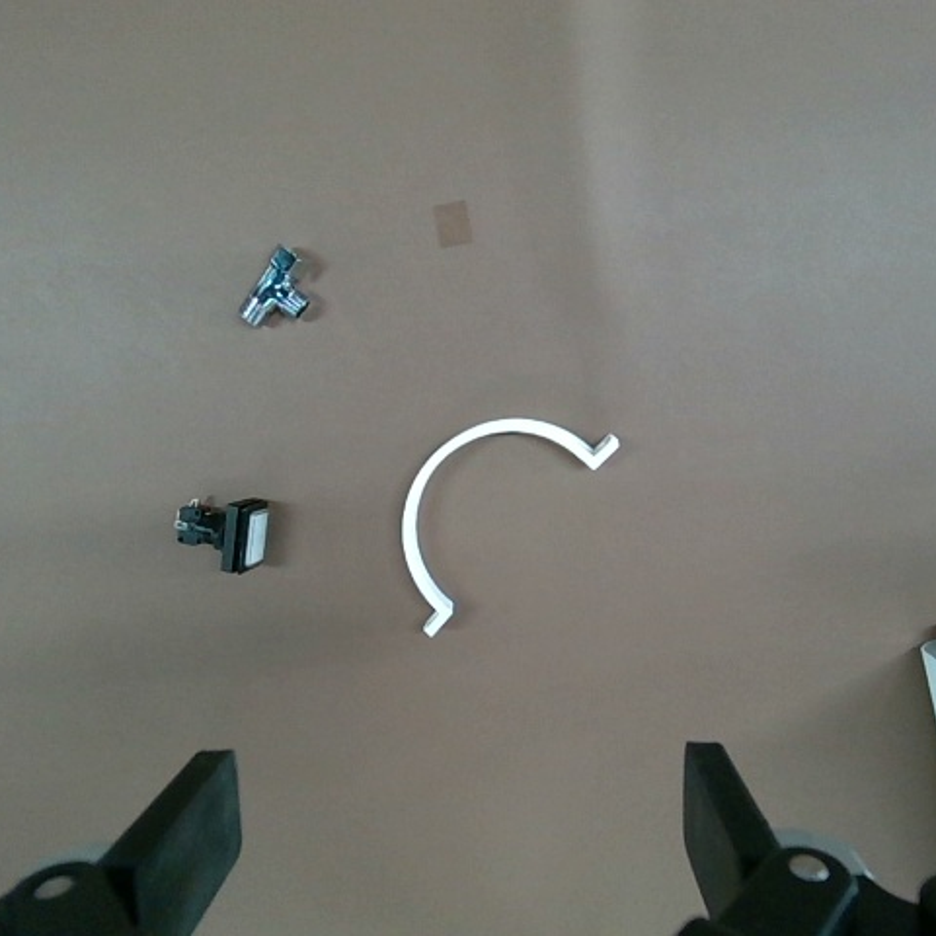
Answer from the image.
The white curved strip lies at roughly 54.6 cm from the camera.
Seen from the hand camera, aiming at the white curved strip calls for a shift up.
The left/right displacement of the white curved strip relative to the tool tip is 0.3 cm right.
